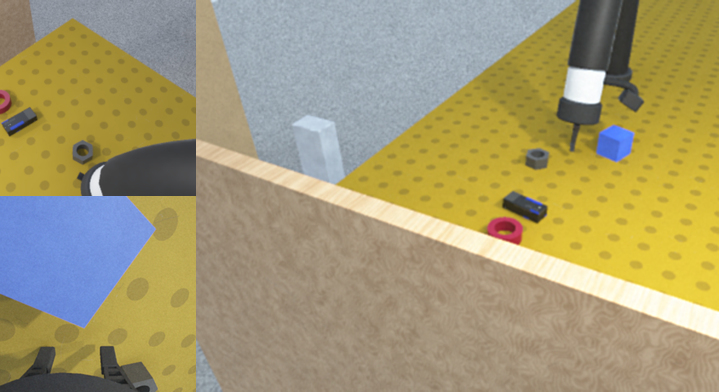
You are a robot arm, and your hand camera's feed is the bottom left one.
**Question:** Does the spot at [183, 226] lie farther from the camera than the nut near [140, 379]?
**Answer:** Nope.

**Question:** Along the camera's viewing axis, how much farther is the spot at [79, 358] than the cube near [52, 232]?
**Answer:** About 3.2 inches.

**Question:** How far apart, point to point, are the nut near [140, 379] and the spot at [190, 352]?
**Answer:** About 3.1 inches.

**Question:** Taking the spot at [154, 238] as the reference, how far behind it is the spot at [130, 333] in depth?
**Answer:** About 1.1 inches.

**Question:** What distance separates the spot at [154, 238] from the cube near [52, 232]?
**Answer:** About 3.1 inches.

